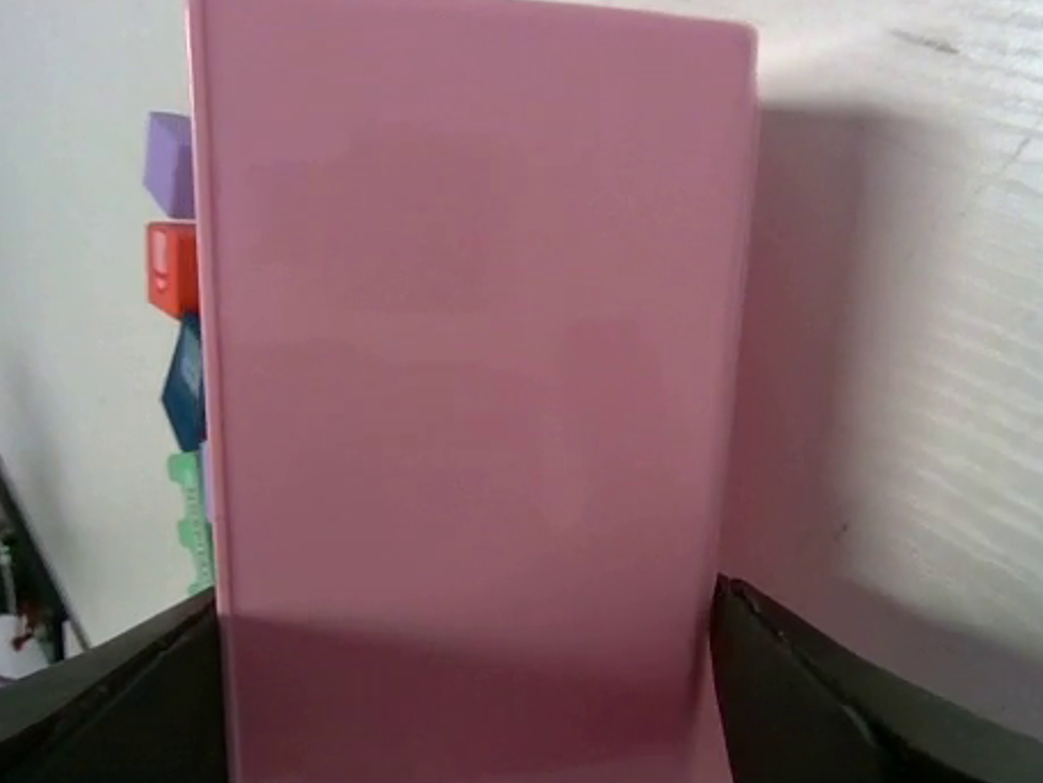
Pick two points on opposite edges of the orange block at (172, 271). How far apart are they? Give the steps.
Actual size: about 3.1 cm
Edge pixels: (172, 222), (172, 316)
Apparent size = 316 - 222 = 94 px
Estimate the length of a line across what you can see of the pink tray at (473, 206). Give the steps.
Actual size: about 7.0 cm
Edge pixels: (217, 499), (717, 499)
Apparent size = 717 - 217 = 500 px
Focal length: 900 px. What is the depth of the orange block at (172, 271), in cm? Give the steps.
Depth = focal length * actual size / apparent size = 900 * 3.1 / 94 = 29.7 cm
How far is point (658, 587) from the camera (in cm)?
13.1
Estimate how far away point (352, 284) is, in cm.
11.5
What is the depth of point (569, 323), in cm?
11.9
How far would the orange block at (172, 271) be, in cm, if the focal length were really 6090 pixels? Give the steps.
Depth = focal length * actual size / apparent size = 6090 * 3.1 / 94 = 200.8 cm
